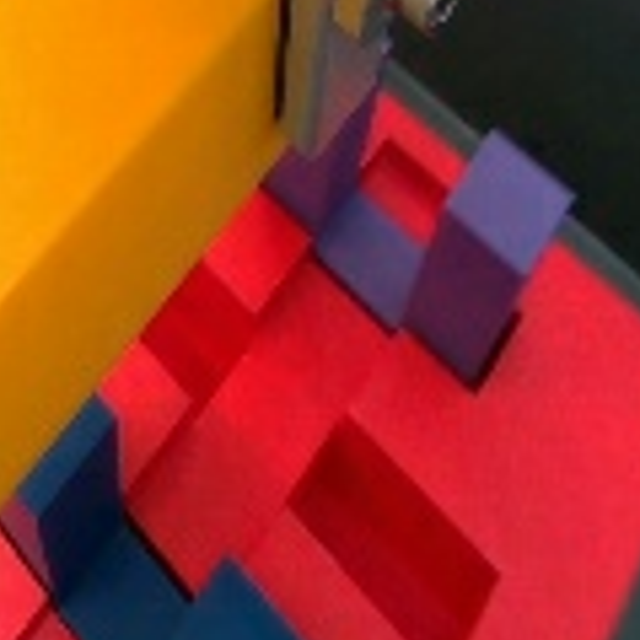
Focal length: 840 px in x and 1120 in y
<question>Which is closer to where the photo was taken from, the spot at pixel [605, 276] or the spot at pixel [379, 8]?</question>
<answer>The closer one is the spot at pixel [379, 8].</answer>
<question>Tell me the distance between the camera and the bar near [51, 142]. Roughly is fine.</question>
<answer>I'd estimate 102 mm.</answer>
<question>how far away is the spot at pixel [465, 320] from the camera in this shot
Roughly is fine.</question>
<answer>295 mm from the camera.</answer>
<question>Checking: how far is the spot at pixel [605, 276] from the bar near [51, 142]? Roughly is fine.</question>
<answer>Roughly 342 mm in a straight line.</answer>
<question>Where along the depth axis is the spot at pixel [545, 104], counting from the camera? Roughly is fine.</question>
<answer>395 mm, roughly.</answer>
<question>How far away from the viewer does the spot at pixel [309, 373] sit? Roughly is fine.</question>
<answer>315 mm or so.</answer>
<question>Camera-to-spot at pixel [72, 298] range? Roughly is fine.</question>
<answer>That's 107 mm.</answer>
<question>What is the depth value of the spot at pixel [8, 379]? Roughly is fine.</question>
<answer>I'd say 103 mm.</answer>
